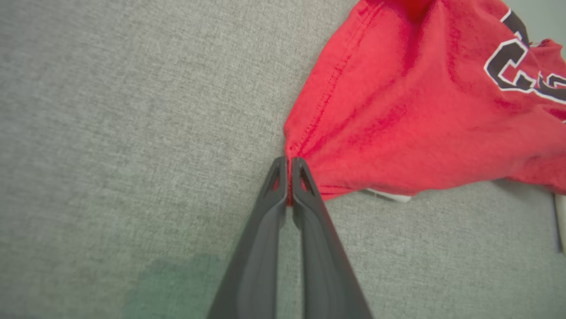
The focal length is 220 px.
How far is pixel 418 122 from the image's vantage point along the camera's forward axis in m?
0.14

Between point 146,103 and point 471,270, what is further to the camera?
point 471,270

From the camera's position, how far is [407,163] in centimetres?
12.6

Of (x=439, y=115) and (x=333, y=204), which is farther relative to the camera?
(x=439, y=115)

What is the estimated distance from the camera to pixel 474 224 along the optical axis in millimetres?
137

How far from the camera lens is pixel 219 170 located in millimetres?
98

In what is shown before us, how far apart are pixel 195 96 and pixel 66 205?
6.7 cm

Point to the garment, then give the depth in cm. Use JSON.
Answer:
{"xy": [397, 111], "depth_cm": 13.5}

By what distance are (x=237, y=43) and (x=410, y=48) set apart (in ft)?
0.40

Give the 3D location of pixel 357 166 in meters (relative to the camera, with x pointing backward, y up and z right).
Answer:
(-0.118, -0.008, 0.041)

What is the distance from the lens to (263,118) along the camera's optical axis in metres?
0.11

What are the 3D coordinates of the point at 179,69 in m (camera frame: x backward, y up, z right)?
(-0.103, 0.040, -0.050)

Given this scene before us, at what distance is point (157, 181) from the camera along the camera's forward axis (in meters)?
0.09

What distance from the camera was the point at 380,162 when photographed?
122 millimetres

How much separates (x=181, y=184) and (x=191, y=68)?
56 mm

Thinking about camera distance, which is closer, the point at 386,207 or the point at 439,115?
the point at 386,207

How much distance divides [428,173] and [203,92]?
5.30 inches

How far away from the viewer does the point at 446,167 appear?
131 millimetres
